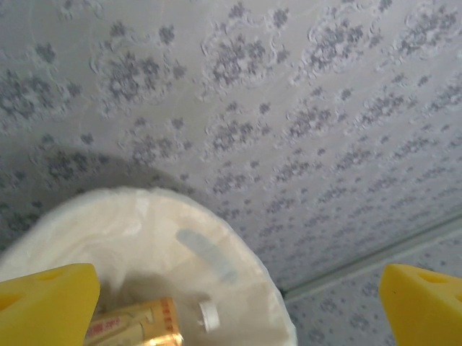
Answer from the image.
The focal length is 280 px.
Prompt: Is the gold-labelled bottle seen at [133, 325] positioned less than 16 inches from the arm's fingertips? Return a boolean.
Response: True

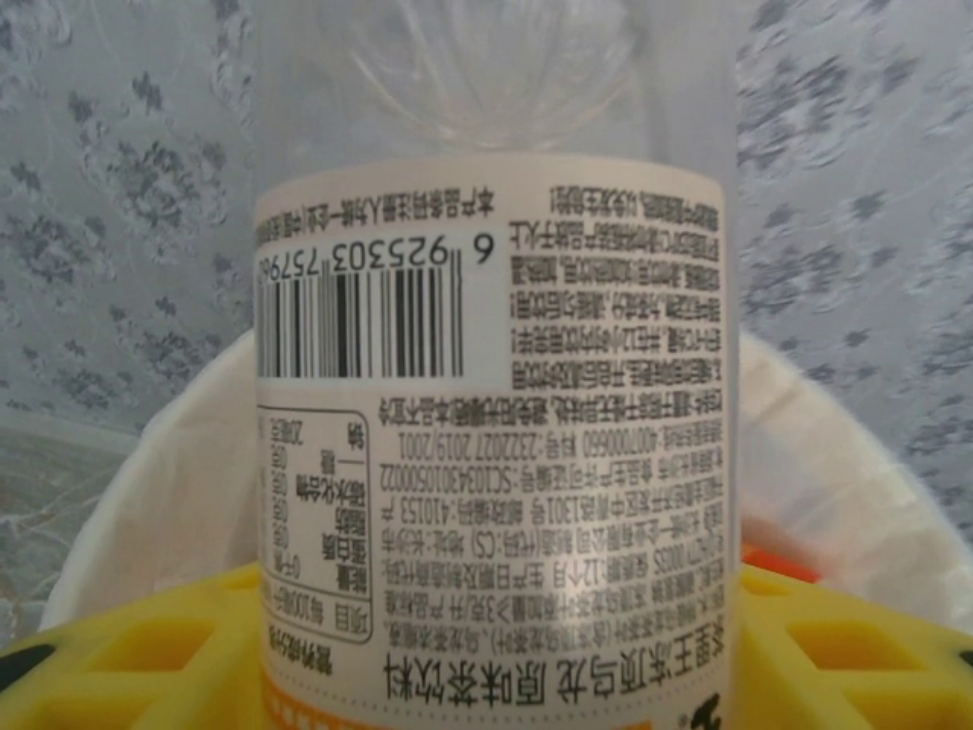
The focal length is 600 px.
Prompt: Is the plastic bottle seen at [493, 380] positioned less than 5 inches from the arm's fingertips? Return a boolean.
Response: True

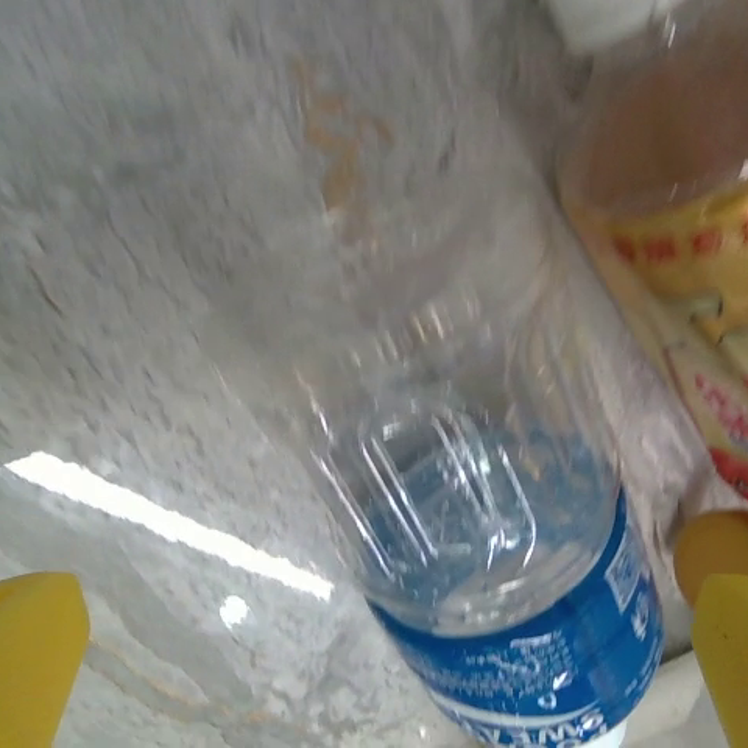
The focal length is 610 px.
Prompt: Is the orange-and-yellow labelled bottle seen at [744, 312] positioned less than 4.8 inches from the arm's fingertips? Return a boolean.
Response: True

